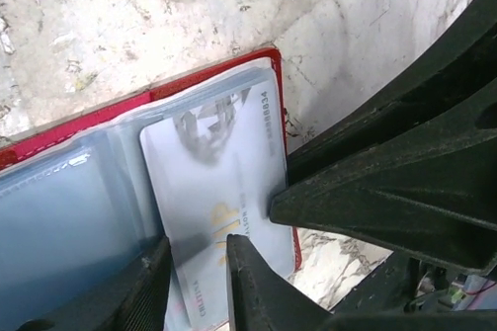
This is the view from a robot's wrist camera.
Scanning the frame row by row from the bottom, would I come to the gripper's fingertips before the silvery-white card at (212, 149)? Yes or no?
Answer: yes
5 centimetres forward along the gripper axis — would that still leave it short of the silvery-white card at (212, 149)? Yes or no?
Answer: no
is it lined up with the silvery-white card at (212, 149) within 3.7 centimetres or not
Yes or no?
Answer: yes
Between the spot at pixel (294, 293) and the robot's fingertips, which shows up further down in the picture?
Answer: the spot at pixel (294, 293)
